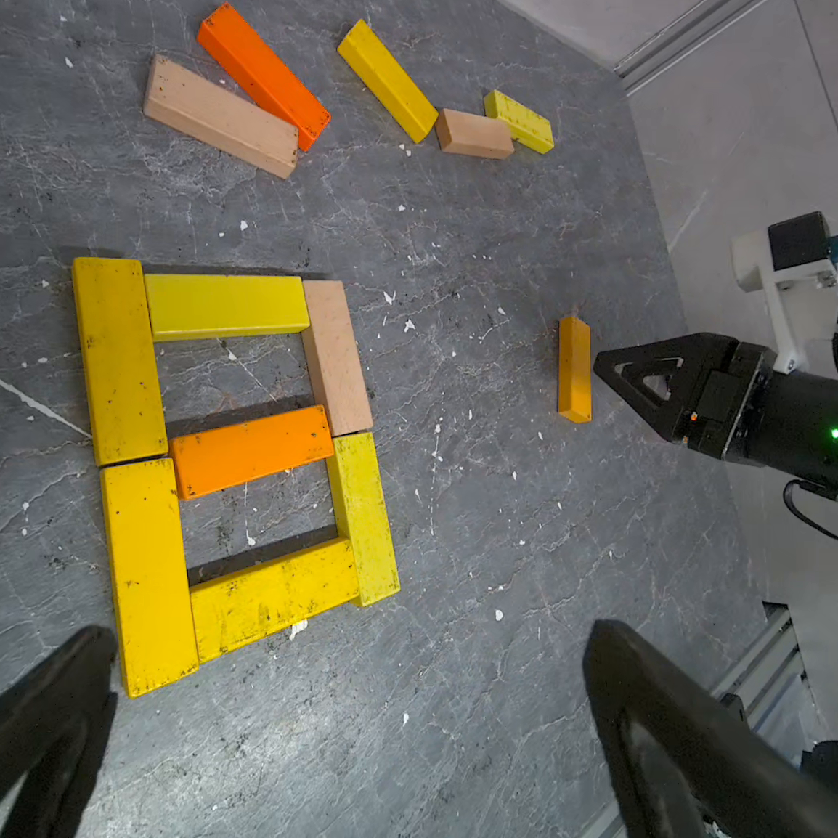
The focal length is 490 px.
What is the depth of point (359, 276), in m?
0.334
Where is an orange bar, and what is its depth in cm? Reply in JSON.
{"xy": [231, 41], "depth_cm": 29.7}
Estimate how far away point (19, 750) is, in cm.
7.0
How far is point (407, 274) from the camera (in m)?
0.360
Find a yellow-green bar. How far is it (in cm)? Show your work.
Position in the image: (202, 306)
Opposite edges: (150, 308), (304, 298)
Size in the image = √((304 − 150)² + (308 − 298)²) = 154 px
True size ≈ 8.5 cm
Distance = focal length × true size / size in the image = 490 × 8.5 / 154 = 27.0 cm
